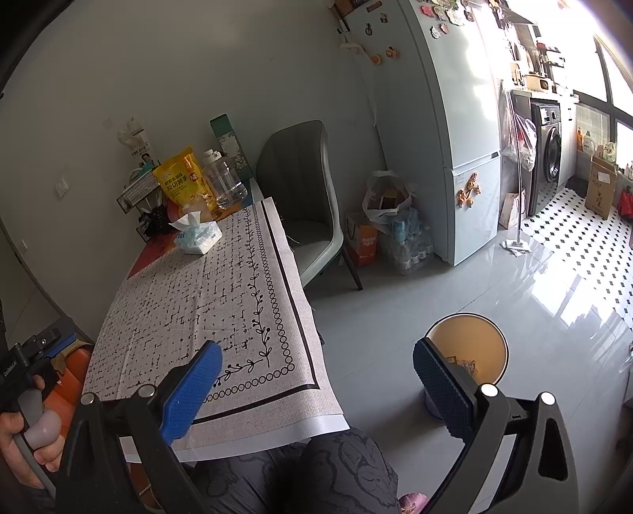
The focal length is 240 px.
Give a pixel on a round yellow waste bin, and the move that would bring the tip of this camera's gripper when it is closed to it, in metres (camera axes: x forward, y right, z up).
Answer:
[469, 350], offset (0.491, 0.475, -0.210)

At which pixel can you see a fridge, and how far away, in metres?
[447, 131], 0.736 metres

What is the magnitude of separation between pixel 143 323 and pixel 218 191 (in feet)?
1.75

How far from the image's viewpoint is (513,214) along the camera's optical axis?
1157mm

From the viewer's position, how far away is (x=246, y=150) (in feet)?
3.53

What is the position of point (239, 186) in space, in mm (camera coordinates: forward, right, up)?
(822, -280, 312)

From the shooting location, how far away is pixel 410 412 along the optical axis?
0.77 m

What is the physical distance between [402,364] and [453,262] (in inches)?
24.79

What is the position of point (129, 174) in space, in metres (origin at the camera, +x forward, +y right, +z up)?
(0.868, -0.928, 0.482)

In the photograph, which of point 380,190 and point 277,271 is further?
point 380,190

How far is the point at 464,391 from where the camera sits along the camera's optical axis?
65mm

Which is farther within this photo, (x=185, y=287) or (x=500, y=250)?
(x=500, y=250)

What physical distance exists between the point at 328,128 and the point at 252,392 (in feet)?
4.09

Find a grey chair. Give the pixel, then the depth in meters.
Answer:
(309, 198), 1.060 meters

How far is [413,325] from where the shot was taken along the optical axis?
104.8cm

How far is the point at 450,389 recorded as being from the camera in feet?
0.24

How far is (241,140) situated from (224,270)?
33.56 inches

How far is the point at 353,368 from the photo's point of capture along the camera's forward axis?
99.7cm

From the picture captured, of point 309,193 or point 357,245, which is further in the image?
point 357,245

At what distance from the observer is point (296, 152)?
0.99 metres
